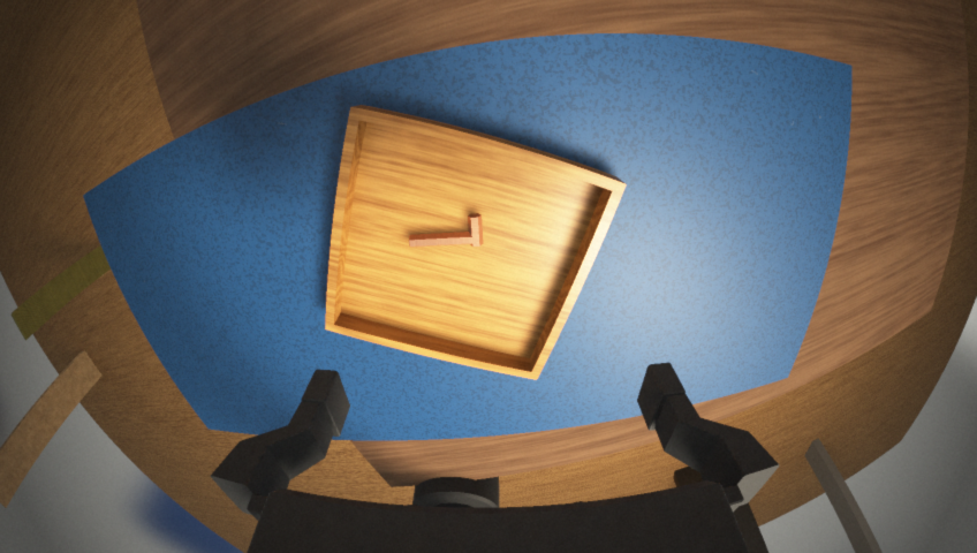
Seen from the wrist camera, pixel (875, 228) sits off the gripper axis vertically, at 38 millimetres up.
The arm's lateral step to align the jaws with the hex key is 21 millimetres to the left.
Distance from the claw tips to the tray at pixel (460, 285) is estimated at 101 millimetres.
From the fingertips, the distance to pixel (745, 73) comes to 215 millimetres.
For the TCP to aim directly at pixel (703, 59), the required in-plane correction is 114 millimetres to the right and 125 millimetres up.
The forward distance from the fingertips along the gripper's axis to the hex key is 92 millimetres.
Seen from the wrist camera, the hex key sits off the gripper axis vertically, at 20 millimetres up.
